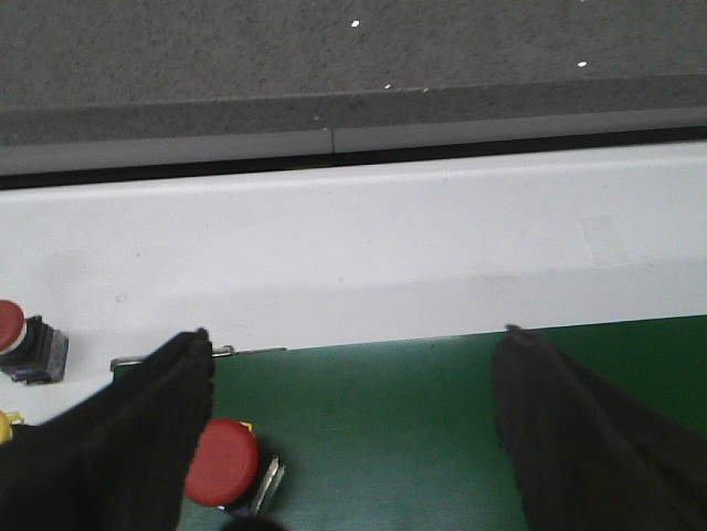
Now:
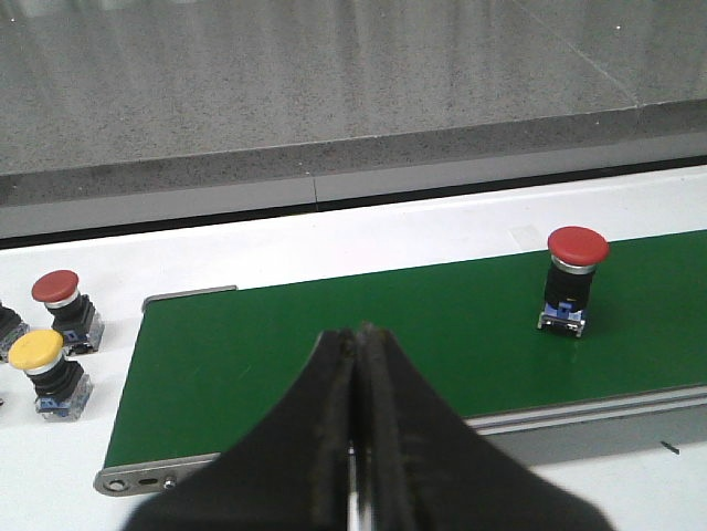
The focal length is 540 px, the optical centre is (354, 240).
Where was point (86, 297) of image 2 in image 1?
[39, 320]
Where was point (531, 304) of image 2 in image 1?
hidden
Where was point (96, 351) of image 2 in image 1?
[61, 380]
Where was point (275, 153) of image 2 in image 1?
[282, 105]
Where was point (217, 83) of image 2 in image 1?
out of view
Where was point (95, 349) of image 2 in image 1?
[59, 378]
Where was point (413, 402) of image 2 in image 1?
on the gripper
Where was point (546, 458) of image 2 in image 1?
out of view
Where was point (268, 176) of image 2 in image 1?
[272, 129]
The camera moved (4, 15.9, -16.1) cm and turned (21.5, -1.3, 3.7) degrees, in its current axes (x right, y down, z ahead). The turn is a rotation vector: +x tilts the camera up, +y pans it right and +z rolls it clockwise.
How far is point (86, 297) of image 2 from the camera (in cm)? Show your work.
In image 1: (39, 320)
Lens distortion: small
Without the rotation = (39, 320) rotated by (-21.5, 1.3, -3.7) degrees = (24, 572)
Shift in y = 572 - 297 = 275 px
Pixels from centre = 572 - 240 = 332 px
Depth = (focal length * move down - pixels from centre * move ahead) / shift = (540 * 15.9 - 332 * (-16.1)) / 275 = (8586 - (-5345.2)) / 275 = 13931.2 / 275 = 50.7 cm
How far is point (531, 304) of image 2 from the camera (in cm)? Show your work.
In image 1: hidden, so can't triangulate
Estimated depth ≈ 42.5 cm
